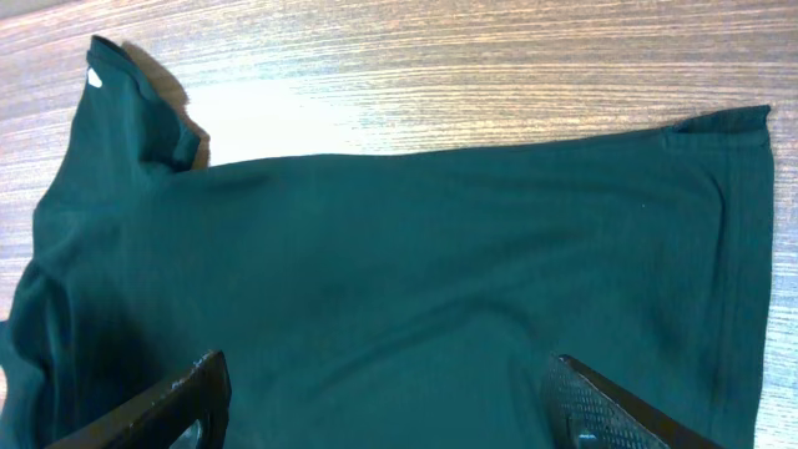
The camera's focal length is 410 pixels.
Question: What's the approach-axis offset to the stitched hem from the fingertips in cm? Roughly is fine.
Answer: 11

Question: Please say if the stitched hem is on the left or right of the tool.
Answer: right

